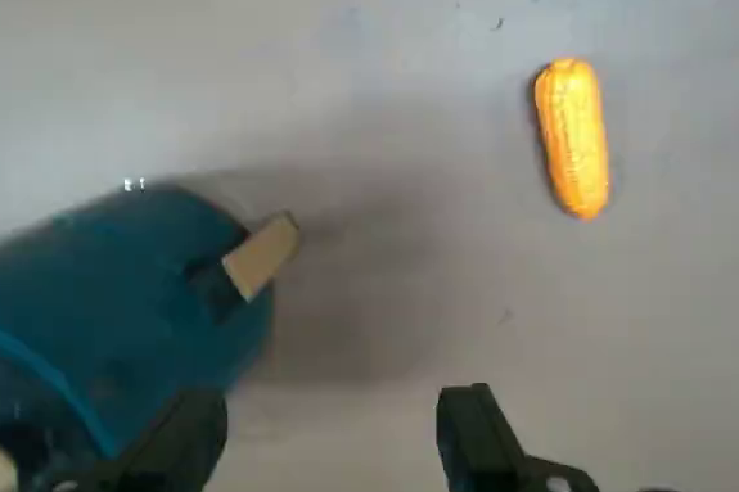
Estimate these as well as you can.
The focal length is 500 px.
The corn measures 46 mm across.
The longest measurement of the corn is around 133 mm.
